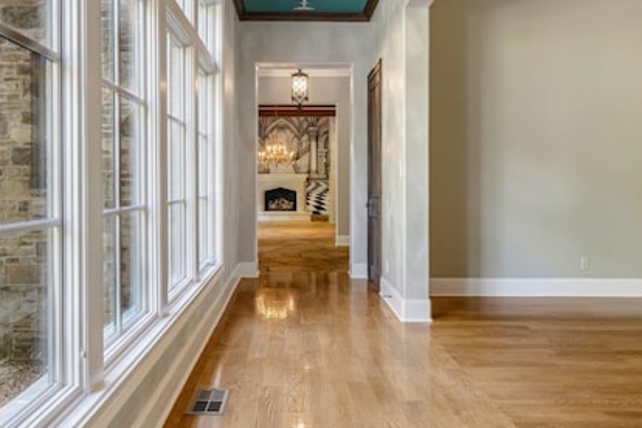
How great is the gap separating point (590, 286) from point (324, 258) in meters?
3.63

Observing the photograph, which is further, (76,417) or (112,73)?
(112,73)

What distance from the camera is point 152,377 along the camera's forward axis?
87.6 inches

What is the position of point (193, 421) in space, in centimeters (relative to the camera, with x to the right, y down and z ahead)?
(-60, 96, 242)

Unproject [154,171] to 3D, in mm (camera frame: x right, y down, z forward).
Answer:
(-819, -209, 2468)

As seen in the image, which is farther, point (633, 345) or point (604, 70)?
point (604, 70)

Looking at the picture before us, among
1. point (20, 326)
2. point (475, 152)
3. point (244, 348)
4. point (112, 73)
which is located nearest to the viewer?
point (20, 326)

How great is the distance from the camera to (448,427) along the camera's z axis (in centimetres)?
250

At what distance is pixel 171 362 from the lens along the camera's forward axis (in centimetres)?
258

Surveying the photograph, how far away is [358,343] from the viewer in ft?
12.1

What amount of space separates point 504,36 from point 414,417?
3.92 m

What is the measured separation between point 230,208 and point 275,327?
5.29 ft

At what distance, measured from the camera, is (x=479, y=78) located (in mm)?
5104

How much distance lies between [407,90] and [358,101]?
6.27ft

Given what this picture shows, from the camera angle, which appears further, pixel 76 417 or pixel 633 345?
pixel 633 345

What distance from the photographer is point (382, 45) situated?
204 inches

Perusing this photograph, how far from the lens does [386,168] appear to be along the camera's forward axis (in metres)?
5.02

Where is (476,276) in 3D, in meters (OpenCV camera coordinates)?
(1.51, 0.60, 5.25)

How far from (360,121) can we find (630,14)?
111 inches

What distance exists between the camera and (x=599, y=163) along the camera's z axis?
17.1 ft

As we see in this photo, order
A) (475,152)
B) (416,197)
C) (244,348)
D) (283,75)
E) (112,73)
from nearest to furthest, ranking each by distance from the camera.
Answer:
(112,73)
(244,348)
(416,197)
(475,152)
(283,75)

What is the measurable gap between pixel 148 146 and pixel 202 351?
1540 millimetres

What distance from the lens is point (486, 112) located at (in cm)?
513
